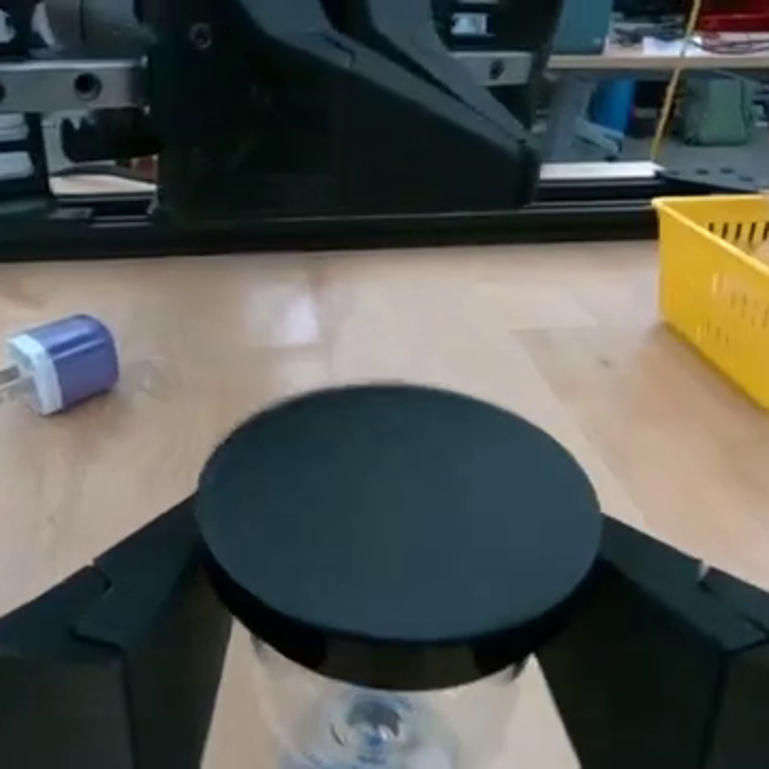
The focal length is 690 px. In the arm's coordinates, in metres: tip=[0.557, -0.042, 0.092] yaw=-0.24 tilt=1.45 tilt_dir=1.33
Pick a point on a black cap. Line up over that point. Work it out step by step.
Black cap: at (398, 509)
Spot straight below the gripper: (371, 505)
Error right in the picture ≈ 0.001 m
Error up in the picture ≈ -0.025 m
Picture right, in the arm's axes = (cos(yaw), sin(yaw)) = (cos(-0.24), sin(-0.24)) = (0.971, -0.238)
Picture up, in the arm's axes = (-sin(yaw), cos(yaw)) = (0.238, 0.971)
Move = error right × picture right + error up × picture up = 0.001 × (0.971, -0.238) + (-0.025) × (0.238, 0.971) = (-0.005, -0.025) m
New position = tip + move = (0.557, -0.042) + (-0.005, -0.025) = (0.552, -0.067) m
Length of the move = √((-0.005)² + (-0.025)²) = 0.025 m
Lined up before moving (within 0.02 m)? 0.025 ≥ 0.02, so no
